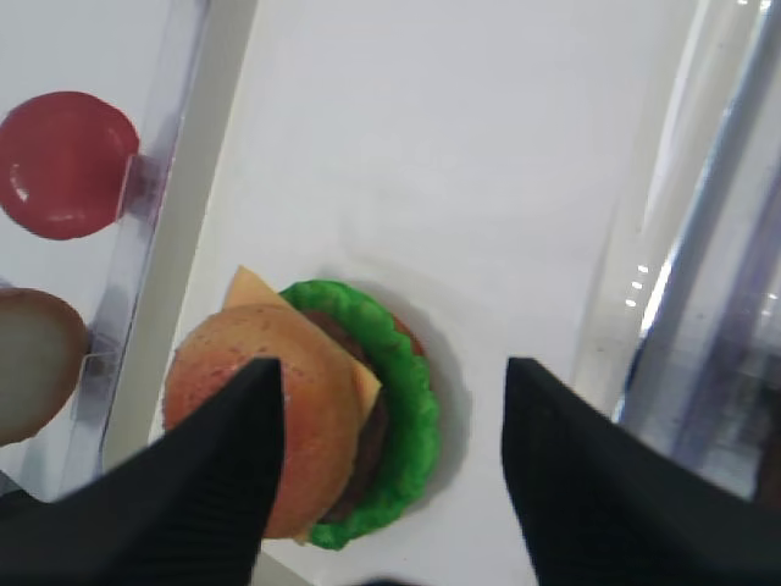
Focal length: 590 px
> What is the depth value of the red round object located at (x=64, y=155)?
Roughly 0.318 metres.
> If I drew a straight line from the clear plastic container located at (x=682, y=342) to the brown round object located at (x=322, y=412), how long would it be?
The distance is about 0.138 metres.
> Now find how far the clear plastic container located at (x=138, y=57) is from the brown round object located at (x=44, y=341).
About 0.181 metres.
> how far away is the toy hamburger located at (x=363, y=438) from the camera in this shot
Somewhere near 0.243 metres.
